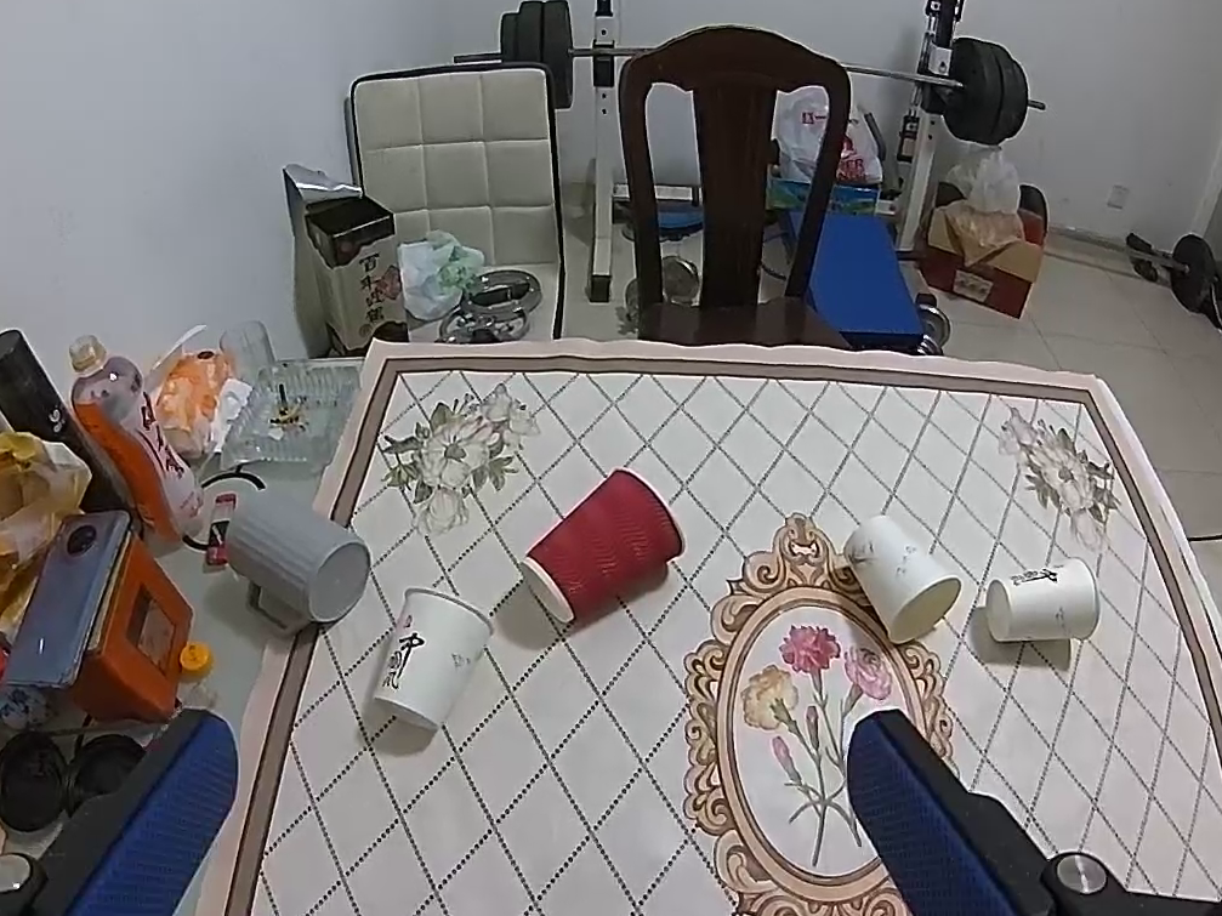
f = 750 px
If a cloth were dragged sideways across the view toward the left, which would be the final one it met, the grey cup at (305,563) or the red ribbed cup at (615,541)?
Answer: the grey cup
To bring the small white cup at (1033,607) horizontally closer to the grey cup at (305,563), is moving it leftward in the image the wrong way?
Answer: no
Consider two statements: the small white cup at (1033,607) is to the right of the red ribbed cup at (615,541), and the small white cup at (1033,607) is to the left of the red ribbed cup at (615,541). Which statement fails, the second claim or the first claim?
Answer: the second claim
